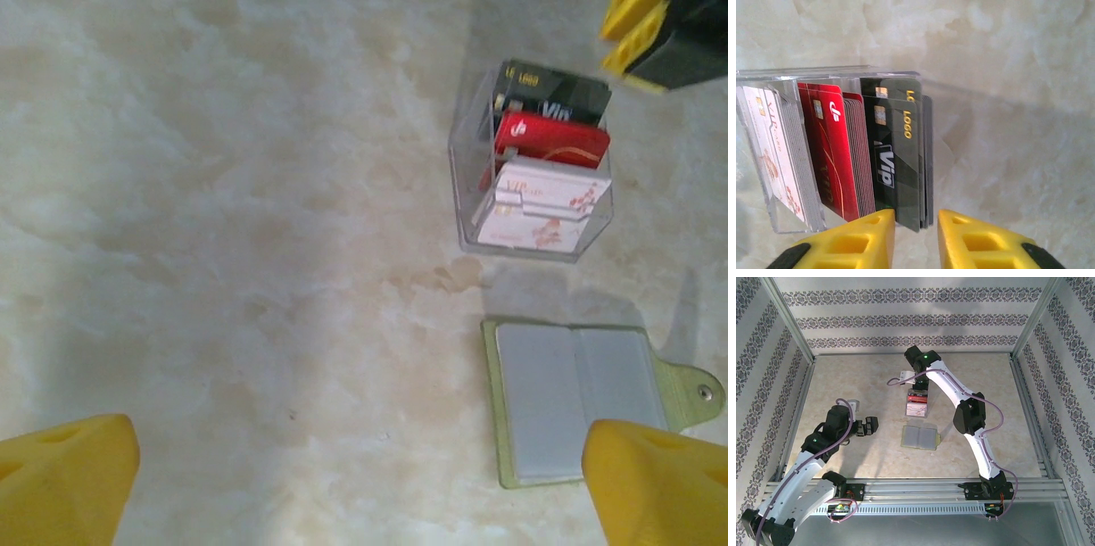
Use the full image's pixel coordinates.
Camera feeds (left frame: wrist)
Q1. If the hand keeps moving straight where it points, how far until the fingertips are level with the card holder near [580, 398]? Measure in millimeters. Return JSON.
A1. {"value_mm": 168}

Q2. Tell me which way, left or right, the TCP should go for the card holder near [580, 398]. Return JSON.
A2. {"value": "right"}

